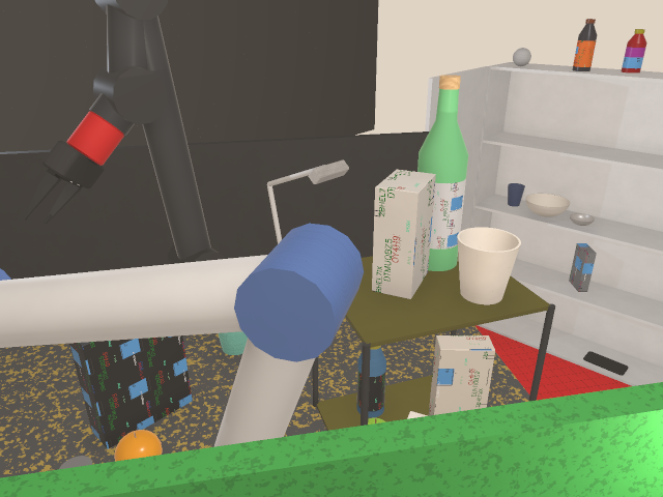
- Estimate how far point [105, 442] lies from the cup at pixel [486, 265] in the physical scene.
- 70.3 cm.
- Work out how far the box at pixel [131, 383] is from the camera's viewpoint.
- 90.5 cm.
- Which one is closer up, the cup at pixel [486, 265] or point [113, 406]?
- The cup at pixel [486, 265].
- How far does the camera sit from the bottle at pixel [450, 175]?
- 79.1 cm.
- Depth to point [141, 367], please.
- 91.0 cm.
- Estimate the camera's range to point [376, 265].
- 78.0 cm.
